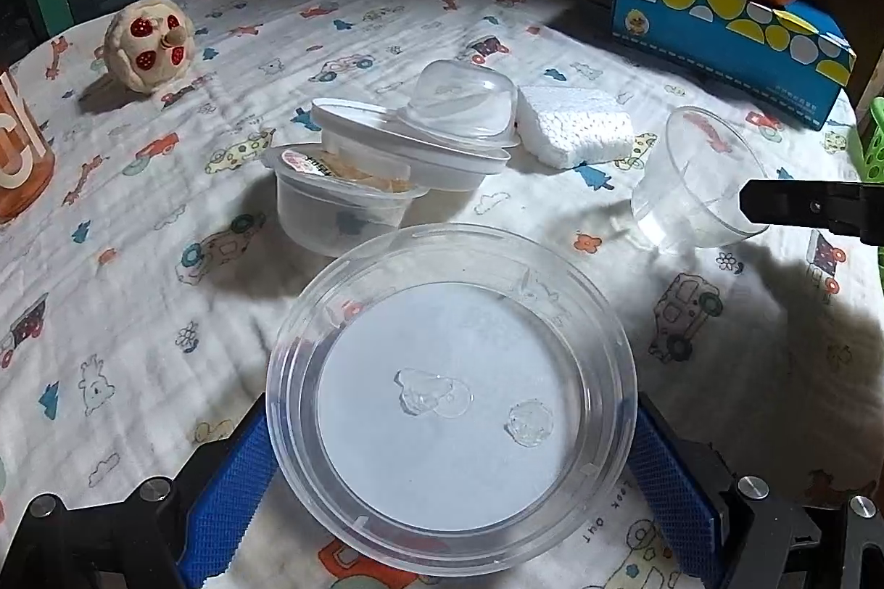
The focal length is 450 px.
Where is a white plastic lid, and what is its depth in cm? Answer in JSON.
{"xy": [368, 135], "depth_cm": 15.6}
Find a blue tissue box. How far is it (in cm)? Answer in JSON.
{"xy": [791, 56], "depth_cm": 24.8}
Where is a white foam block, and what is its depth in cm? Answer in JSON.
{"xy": [569, 128], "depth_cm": 22.1}
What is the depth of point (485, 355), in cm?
12.3
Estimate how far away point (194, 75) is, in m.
0.312
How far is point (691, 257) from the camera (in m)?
0.195
